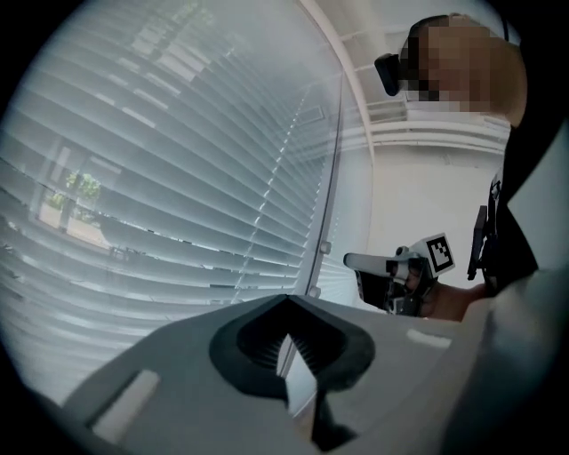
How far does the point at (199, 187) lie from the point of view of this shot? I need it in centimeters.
Roughly 11.8 cm
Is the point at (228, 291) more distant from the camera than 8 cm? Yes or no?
Yes
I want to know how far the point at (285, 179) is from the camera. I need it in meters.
Roughly 0.226 m
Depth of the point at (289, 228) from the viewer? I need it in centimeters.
Roughly 24.7 cm
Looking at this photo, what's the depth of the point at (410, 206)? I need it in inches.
Roughly 44.3 in
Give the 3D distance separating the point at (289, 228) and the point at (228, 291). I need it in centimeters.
Roughly 14.6 cm
